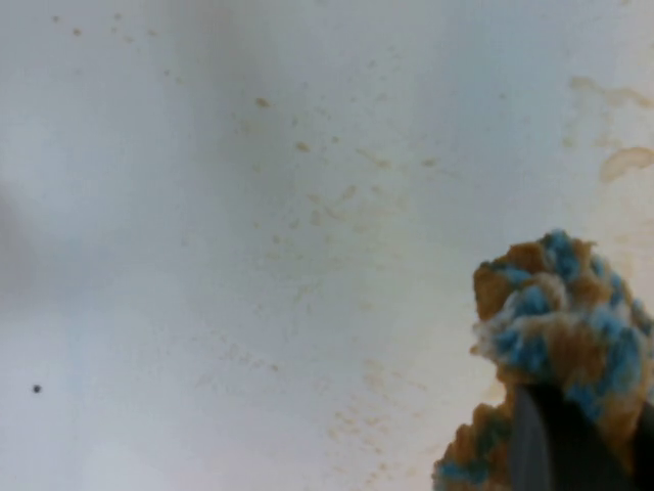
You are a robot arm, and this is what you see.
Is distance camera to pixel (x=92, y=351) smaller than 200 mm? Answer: No
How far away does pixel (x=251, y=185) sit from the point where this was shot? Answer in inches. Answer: 10.2 in.
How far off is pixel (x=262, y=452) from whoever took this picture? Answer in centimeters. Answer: Close to 25.3 cm.
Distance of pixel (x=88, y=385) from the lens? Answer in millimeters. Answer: Approximately 275 mm.
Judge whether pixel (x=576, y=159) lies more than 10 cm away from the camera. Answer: Yes
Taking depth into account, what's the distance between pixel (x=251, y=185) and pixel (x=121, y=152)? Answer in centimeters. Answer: It's about 6.5 cm.
